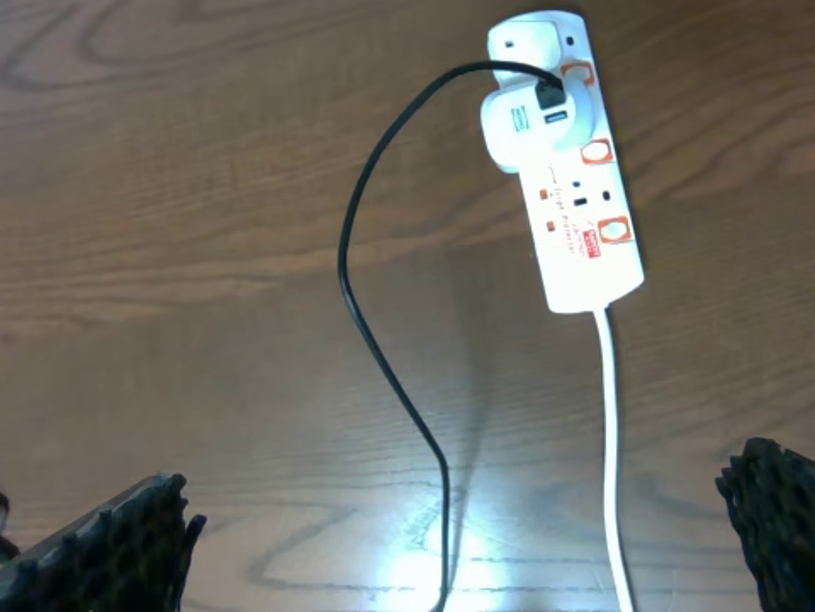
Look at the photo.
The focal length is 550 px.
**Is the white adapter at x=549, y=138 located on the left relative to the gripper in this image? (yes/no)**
no

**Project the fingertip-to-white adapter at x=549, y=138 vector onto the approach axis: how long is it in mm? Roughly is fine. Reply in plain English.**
Roughly 280 mm.

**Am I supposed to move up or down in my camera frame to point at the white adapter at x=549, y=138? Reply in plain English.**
Camera frame says up.

